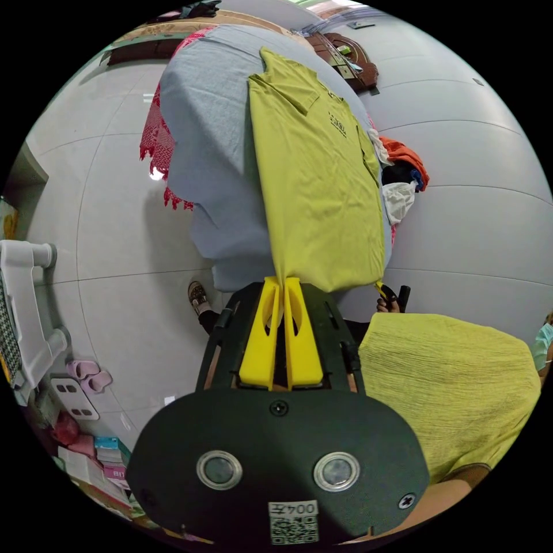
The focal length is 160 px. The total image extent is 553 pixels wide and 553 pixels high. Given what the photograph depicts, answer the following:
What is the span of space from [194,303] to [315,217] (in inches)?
35.15

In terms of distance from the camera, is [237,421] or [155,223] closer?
[237,421]

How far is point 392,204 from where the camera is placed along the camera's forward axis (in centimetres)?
79.1

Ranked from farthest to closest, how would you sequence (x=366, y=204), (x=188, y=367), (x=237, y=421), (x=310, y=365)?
(x=188, y=367) > (x=366, y=204) > (x=310, y=365) > (x=237, y=421)

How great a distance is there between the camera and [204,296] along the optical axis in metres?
0.96

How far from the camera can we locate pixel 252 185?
0.25m

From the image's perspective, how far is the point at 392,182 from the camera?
29.46 inches

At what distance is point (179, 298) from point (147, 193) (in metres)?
0.73

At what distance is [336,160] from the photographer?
397 mm

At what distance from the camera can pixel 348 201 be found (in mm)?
447

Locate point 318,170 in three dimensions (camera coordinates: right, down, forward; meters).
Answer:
(0.098, -0.282, 0.343)

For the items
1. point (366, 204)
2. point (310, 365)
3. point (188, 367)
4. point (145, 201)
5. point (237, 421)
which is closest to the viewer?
point (237, 421)

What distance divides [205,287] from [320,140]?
103.1 cm

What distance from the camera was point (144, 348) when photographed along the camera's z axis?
30.62 inches

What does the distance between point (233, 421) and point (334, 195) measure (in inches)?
19.06

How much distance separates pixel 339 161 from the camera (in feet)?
1.34

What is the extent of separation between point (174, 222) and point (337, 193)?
3.213ft

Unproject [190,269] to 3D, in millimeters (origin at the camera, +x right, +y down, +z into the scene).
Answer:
(-588, -81, 970)

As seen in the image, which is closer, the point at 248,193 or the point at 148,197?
the point at 248,193

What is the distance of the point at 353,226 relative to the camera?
47.1 centimetres

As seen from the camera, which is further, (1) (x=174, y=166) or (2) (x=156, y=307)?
(2) (x=156, y=307)

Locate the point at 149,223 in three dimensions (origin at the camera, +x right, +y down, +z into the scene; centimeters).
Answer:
(-82.0, -36.6, 77.7)

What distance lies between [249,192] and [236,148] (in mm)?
81
